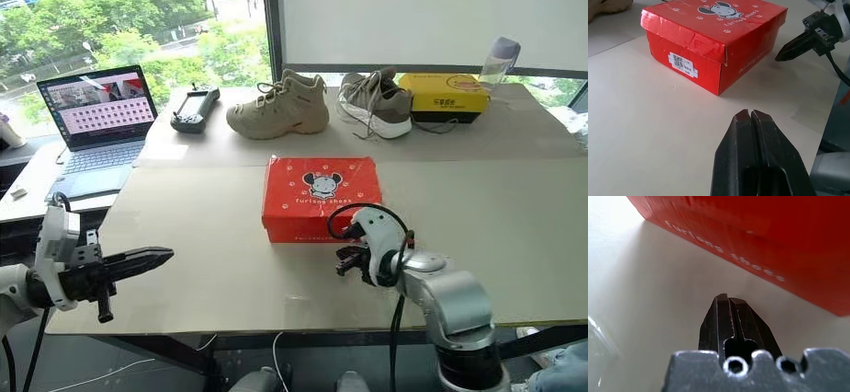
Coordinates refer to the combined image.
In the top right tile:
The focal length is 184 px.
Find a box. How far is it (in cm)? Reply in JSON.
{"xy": [712, 32], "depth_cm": 22.9}
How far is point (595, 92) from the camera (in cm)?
24.5
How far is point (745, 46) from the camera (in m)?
0.255
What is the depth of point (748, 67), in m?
0.315
